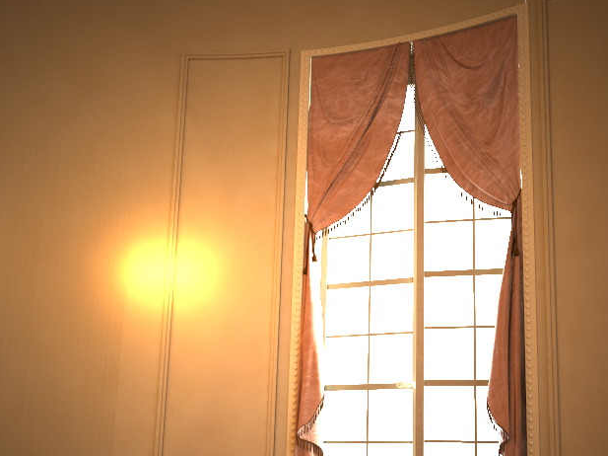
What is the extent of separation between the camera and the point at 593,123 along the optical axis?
14.8 ft

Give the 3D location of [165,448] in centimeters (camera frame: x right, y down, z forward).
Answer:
(-81, 127, 498)

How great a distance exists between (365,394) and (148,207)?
1747 millimetres

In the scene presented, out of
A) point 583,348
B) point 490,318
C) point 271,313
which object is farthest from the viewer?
point 271,313

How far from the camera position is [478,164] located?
489 centimetres

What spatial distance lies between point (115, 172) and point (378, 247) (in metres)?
1.69

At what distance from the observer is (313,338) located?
16.1 feet

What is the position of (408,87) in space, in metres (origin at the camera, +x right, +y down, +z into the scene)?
(0.62, -0.83, 5.30)

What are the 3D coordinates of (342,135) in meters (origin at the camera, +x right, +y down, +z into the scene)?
(0.23, -0.55, 5.31)

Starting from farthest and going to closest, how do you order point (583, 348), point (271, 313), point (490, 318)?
point (271, 313) > point (490, 318) > point (583, 348)

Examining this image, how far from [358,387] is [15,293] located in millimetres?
2096

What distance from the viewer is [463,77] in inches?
202

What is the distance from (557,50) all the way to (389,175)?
121 centimetres

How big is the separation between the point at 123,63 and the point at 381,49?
1.65m

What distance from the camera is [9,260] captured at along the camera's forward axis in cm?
521

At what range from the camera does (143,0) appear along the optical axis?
5830 millimetres

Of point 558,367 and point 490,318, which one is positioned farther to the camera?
point 490,318

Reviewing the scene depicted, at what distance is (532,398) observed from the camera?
4.35 m

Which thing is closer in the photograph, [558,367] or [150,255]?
[558,367]

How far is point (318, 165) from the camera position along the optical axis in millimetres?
5345

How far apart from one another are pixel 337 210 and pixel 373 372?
982 mm

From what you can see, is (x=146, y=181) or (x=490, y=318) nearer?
(x=490, y=318)

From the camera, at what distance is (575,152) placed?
454 centimetres
